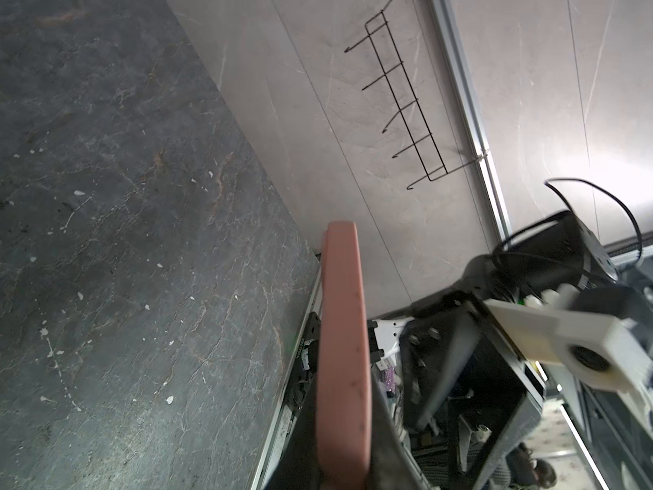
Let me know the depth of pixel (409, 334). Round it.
That's 22 centimeters.
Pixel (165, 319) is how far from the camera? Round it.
The camera is 34 centimeters from pixel (165, 319).
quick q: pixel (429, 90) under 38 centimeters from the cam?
No
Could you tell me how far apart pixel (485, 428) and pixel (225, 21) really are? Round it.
Close to 77 centimeters.
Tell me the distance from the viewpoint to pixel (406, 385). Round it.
Approximately 19 centimeters.
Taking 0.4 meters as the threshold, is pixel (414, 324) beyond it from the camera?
No
